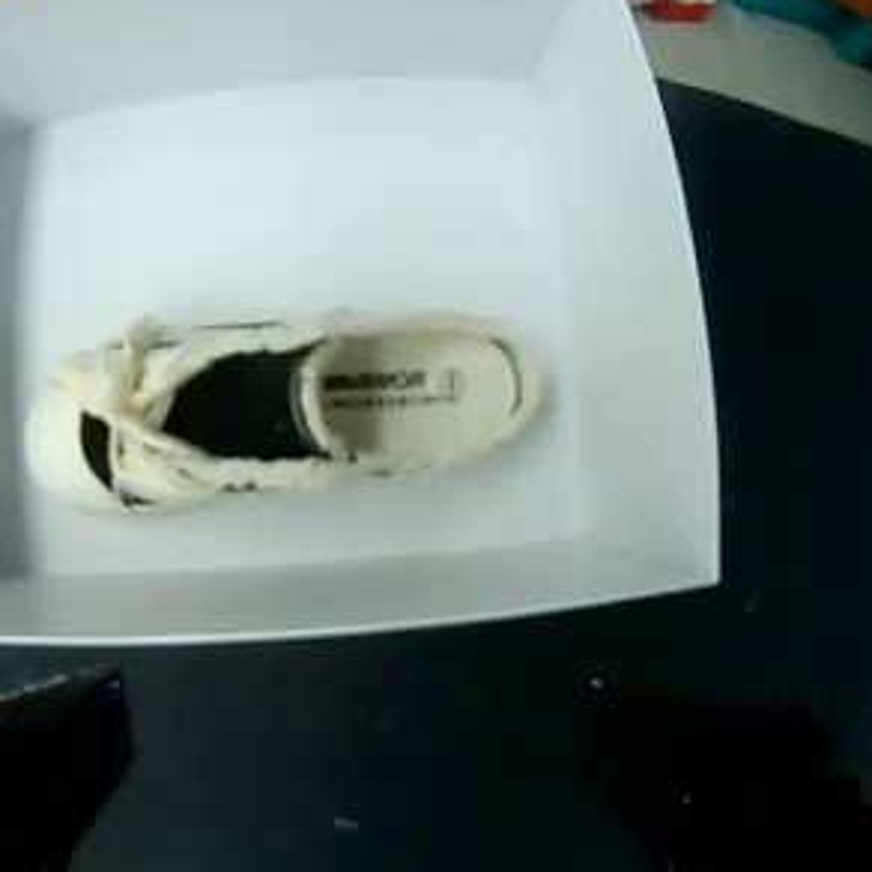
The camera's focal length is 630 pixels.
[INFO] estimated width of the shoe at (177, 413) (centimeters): 6.7
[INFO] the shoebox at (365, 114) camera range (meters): 0.339
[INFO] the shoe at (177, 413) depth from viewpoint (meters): 0.285
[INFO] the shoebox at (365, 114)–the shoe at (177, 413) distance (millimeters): 213
